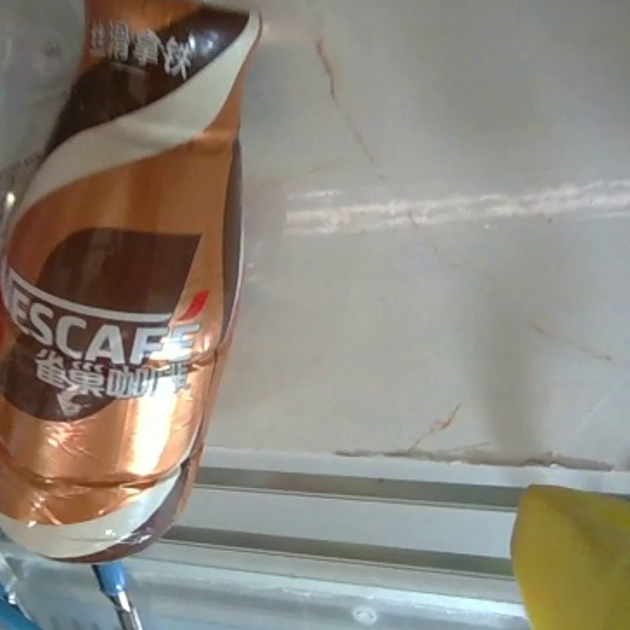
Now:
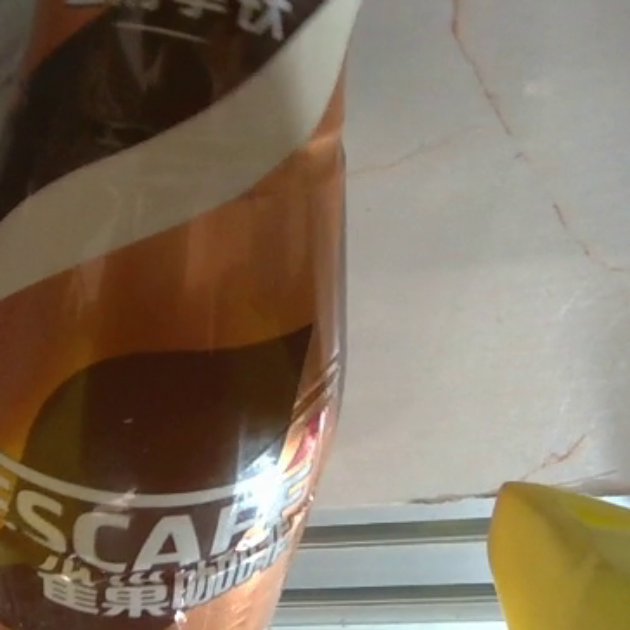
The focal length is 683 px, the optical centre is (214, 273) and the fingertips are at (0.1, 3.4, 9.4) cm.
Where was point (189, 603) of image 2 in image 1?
[116, 394]
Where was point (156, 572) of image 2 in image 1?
[98, 364]
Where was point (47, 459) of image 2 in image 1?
[48, 282]
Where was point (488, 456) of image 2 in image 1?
[385, 417]
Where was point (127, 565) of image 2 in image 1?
[82, 354]
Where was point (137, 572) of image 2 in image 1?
[87, 361]
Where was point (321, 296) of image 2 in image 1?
[207, 223]
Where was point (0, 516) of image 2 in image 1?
[21, 324]
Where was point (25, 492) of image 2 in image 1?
[35, 305]
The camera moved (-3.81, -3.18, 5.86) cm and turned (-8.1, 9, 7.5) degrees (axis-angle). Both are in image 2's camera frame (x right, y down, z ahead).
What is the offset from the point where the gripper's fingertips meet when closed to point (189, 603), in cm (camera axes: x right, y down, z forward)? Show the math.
Match in image 1: (116, 394)
Lens distortion: small
Without the rotation = (116, 394) rotated by (8.1, -9, -7.5) degrees = (17, 318)
Disparity in y = 318 − 603 = -285 px
Pixels from centre = 318 − 273 = 45 px
Depth = (focal length × move down − pixels from centre × move ahead) ÷ disparity = (683 × (-3.18) − 45 × 5.86) ÷ (-285) = (-2171.94 − 263.7) ÷ (-285) = -2435.64 ÷ (-285) = 8.5 cm
Right of the camera = (x − centre x) × depth ÷ focal length = (189 − 214) × 8.5 ÷ 683 = -0.3 cm
Down from the camera = (y − centre y) × depth ÷ focal length = (603 − 273) × 8.5 ÷ 683 = 4.1 cm
From the fingertips = (right, down, depth) − fingertips = (-0.3, 4.1, 8.5) − (0.1, 3.4, 9.4) = (-0.4, 0.7, -0.9) cm
Between the fingers? yes
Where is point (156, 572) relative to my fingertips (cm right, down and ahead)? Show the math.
Match in image 1: (98, 364)
Lens distortion: small
Without the rotation = (98, 364) rotated by (8.1, -9, -7.5) degrees = (-7, 291)
Disparity in y = 291 − 572 = -281 px
Pixels from centre = 291 − 273 = 18 px
Depth = (focal length × move down − pixels from centre × move ahead) ÷ disparity = (683 × (-3.18) − 18 × 5.86) ÷ (-281) = (-2171.94 − 105.48) ÷ (-281) = -2277.42 ÷ (-281) = 8.1 cm
Right of the camera = (x − centre x) × depth ÷ focal length = (156 − 214) × 8.1 ÷ 683 = -0.7 cm
Down from the camera = (y − centre y) × depth ÷ focal length = (572 − 273) × 8.1 ÷ 683 = 3.5 cm
From the fingertips = (right, down, depth) − fingertips = (-0.7, 3.5, 8.1) − (0.1, 3.4, 9.4) = (-0.8, 0.1, -1.3) cm
Between the fingers? yes
